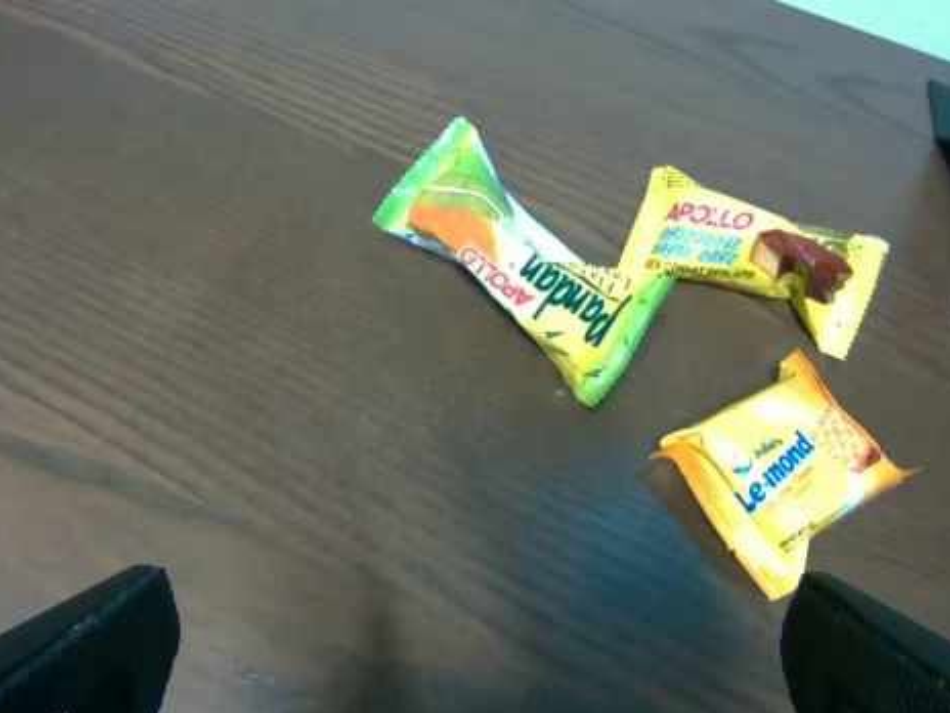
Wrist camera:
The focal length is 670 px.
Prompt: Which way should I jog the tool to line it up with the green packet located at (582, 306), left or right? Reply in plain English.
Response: With respect to the fingers, the green packet located at (582, 306) is located on the right.

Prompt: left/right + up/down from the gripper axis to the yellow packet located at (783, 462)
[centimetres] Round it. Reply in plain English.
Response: The sideways and vertical offset from the gripper's axis to the yellow packet located at (783, 462) is 10 centimetres right and 5 centimetres down.

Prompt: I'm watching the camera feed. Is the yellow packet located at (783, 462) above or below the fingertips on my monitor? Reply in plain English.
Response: In the image, the yellow packet located at (783, 462) is above the fingertips.

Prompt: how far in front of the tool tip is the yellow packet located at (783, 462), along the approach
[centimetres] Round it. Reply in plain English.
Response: In the pointing direction, the distance still to close between the jaws and the yellow packet located at (783, 462) is 11 centimetres.

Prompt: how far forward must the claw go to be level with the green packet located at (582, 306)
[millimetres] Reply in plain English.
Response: Moving straight along its axis, the tool tip reaches the level of the green packet located at (582, 306) after 155 millimetres.

